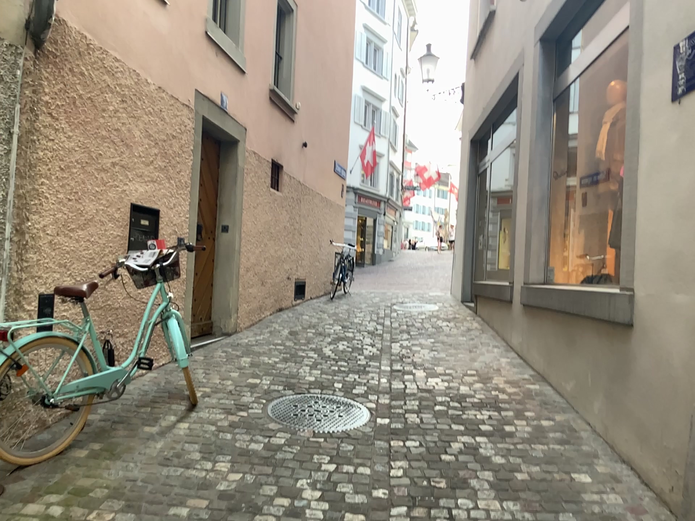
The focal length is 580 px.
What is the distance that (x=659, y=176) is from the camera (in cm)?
295

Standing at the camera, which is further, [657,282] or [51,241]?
[51,241]

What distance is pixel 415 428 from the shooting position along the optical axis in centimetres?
363

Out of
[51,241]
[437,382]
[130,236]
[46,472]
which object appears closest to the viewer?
[46,472]

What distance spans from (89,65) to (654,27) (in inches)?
128

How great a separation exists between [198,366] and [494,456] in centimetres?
263

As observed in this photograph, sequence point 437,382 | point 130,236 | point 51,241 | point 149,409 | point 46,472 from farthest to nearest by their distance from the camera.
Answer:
point 437,382 > point 130,236 > point 149,409 > point 51,241 > point 46,472

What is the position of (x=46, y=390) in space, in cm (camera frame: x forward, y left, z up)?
(300, 154, -68)

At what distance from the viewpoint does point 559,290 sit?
4.40 meters

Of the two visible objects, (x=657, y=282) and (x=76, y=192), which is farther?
(x=76, y=192)

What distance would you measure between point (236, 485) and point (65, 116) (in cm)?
228

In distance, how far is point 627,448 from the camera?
10.3ft

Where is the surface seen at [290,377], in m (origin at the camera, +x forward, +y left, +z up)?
(4.64, 0.41, -0.93)

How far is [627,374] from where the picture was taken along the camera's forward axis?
3227 mm

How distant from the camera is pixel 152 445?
10.3 ft

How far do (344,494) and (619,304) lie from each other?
1.89 m

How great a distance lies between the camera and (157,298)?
3.67 metres

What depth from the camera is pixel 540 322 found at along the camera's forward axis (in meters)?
4.95

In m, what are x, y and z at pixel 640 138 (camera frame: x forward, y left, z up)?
(3.20, -1.66, 0.68)

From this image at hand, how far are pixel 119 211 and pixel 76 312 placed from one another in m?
0.92

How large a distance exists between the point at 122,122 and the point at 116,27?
0.61 m

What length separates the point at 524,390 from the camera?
174 inches
